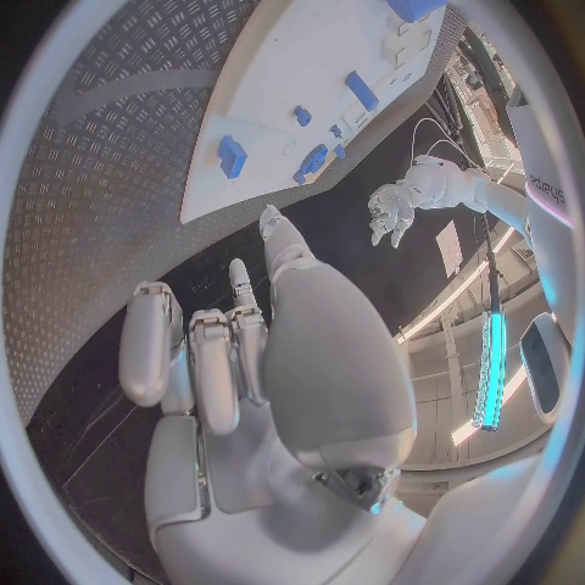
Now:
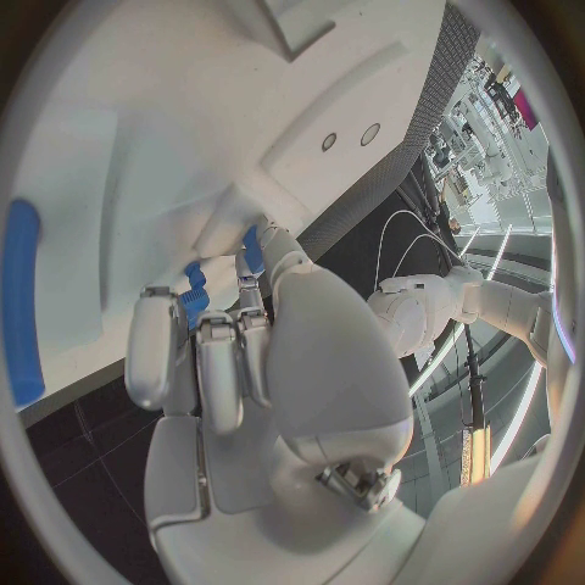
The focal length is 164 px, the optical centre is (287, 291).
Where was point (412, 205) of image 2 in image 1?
[438, 117]
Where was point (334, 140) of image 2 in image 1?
[393, 78]
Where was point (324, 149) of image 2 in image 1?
[389, 81]
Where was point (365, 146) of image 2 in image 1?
[403, 79]
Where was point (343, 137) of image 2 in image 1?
[396, 77]
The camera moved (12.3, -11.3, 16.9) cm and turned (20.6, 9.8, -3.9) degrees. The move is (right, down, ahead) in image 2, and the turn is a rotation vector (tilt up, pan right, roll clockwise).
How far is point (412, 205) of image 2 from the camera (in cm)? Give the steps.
Same point in image 1: (438, 117)
Lens distortion: too large to triangulate
Depth ≈ 48.8 cm
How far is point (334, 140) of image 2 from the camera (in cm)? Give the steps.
Same point in image 1: (393, 78)
Lens distortion: too large to triangulate
Depth ≈ 9.1 cm
